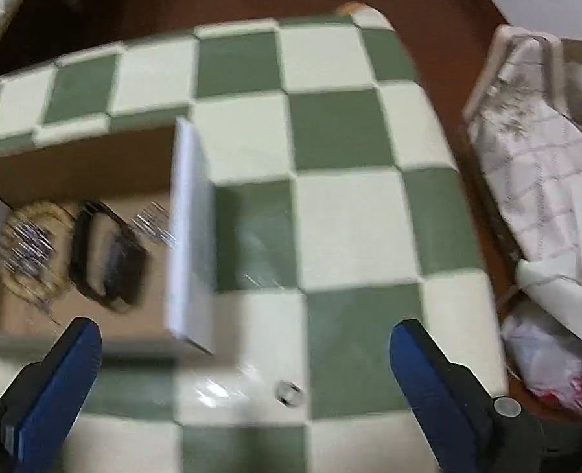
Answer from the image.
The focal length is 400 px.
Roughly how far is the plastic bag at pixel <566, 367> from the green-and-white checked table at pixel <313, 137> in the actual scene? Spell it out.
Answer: Fifty-five centimetres.
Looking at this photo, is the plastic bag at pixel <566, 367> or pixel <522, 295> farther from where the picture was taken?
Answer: Pixel <522, 295>.
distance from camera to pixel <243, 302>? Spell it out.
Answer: Twenty-four centimetres.
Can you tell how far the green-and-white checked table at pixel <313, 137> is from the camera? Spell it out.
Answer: Twenty-nine centimetres.
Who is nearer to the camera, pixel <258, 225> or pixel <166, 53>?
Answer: Pixel <258, 225>.
